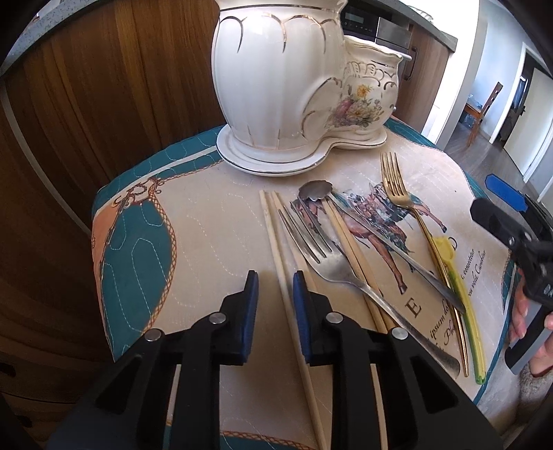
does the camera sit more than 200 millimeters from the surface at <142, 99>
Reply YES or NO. YES.
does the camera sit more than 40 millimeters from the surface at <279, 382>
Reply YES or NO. YES.
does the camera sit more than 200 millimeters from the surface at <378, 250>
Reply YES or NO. NO.
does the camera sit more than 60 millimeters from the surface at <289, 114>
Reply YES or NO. YES.
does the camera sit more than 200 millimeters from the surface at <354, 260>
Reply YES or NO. NO.
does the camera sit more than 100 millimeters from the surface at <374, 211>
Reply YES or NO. YES.
